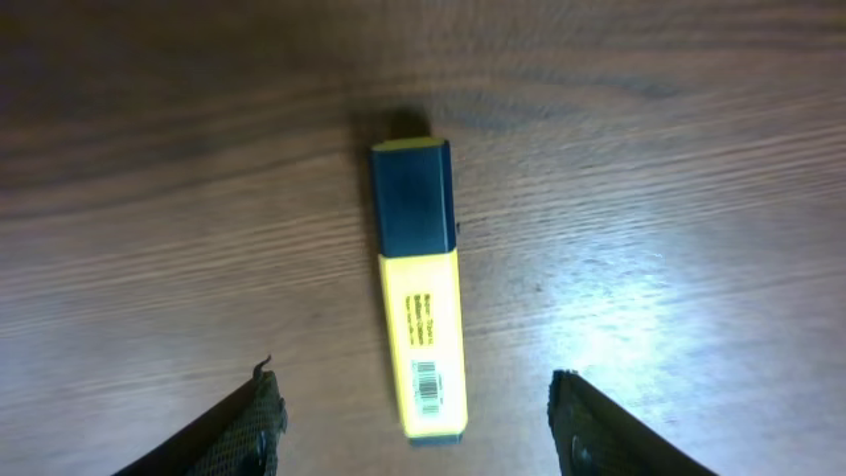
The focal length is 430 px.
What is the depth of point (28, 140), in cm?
13.6
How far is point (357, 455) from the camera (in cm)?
18.5
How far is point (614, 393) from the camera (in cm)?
17.7
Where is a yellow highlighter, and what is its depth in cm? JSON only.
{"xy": [410, 160], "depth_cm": 12.4}
